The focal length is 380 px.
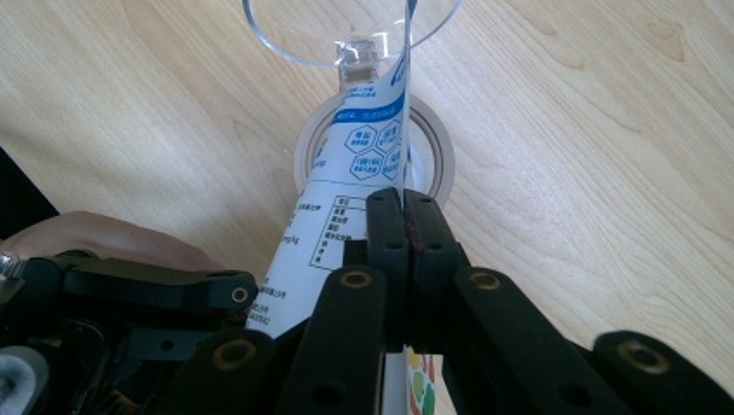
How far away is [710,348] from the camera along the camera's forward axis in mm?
281

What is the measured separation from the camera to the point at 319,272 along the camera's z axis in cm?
12.3

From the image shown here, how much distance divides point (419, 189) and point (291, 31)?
16.9 cm

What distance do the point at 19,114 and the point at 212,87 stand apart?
5.49 inches

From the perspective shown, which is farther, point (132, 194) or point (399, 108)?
point (132, 194)

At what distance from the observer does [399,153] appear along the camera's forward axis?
0.13 meters

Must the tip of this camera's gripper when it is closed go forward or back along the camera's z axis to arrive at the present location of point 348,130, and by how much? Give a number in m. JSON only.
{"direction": "forward", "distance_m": 0.033}

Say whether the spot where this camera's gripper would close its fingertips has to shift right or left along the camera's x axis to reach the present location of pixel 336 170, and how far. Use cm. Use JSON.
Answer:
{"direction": "left", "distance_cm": 1.9}

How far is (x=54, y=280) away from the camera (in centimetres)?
10.8

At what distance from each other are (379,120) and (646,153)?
0.25 metres

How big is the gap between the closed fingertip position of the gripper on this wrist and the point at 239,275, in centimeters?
5.5

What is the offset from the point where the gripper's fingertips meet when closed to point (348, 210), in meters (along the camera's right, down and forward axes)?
(-0.014, -0.006, 0.009)

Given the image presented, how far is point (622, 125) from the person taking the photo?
0.919 ft

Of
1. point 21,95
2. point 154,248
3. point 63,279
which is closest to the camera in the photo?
point 63,279

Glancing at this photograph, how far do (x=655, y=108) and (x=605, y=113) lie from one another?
0.04m

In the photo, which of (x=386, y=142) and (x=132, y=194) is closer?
(x=386, y=142)

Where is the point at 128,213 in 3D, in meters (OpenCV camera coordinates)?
(-0.172, 0.004, 0.271)

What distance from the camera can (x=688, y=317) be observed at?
11.04 inches

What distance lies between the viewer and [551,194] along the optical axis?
279 millimetres

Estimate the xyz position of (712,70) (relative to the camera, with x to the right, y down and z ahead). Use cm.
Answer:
(26.1, -10.4, 28.2)

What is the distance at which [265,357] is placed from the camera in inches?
2.19

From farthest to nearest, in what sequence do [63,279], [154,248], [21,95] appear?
[21,95], [154,248], [63,279]

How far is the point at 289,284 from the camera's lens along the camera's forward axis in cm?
12.2

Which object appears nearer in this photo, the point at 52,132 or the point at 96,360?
the point at 96,360

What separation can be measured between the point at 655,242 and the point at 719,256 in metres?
0.05

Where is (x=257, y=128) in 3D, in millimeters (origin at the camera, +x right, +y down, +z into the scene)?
(-80, -57, 274)

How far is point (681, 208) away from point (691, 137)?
54 mm
